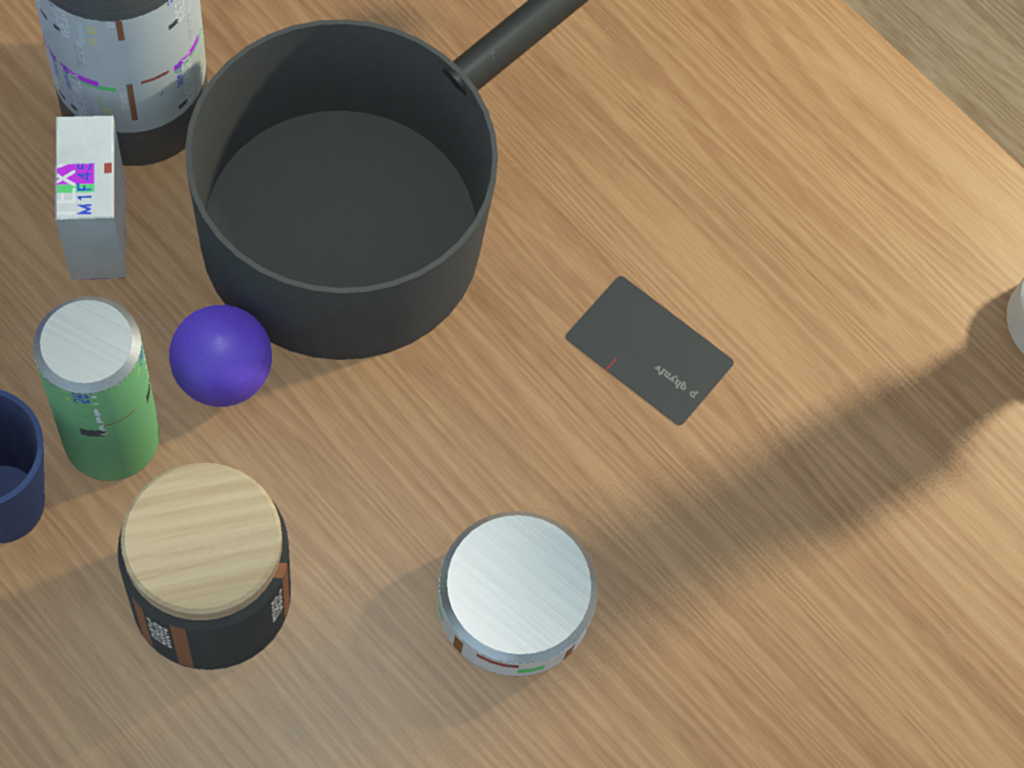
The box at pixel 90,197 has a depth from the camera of one hundred ten centimetres.
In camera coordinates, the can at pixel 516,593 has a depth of one hundred eight centimetres.
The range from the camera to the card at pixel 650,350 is one hundred seventeen centimetres.
